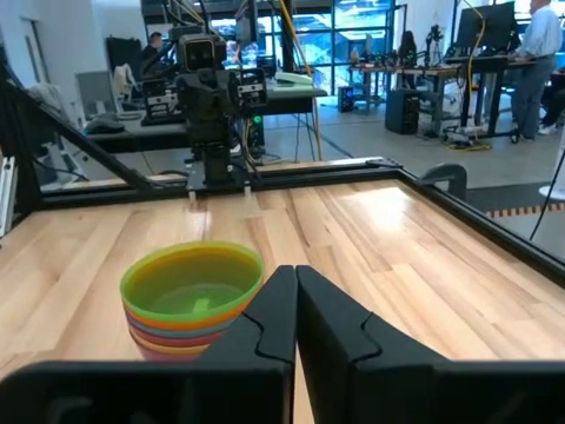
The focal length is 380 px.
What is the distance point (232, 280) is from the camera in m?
0.339

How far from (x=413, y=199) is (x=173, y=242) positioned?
0.417 m

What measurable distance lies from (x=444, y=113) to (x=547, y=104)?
3.237ft

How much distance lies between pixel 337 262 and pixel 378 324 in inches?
16.65

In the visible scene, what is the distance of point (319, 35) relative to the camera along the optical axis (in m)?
4.739

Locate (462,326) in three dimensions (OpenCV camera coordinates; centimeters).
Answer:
(17.0, 10.9, 36.8)

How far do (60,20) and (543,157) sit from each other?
541.6 centimetres

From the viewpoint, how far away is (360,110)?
5345 mm

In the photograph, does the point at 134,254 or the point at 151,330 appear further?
the point at 134,254

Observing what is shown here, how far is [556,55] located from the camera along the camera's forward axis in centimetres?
365.1

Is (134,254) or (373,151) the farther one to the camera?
(373,151)

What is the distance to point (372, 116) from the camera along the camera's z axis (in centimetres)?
538.2

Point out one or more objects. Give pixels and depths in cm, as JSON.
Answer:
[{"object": "green bowl", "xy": [190, 283], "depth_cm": 34.6}]

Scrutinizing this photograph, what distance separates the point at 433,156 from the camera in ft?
12.162

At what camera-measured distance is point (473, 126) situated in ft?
13.582

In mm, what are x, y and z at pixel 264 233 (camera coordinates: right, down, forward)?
(-28, 33, 575)

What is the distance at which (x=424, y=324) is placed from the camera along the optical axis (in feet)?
1.223

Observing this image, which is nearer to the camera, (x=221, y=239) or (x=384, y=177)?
(x=221, y=239)
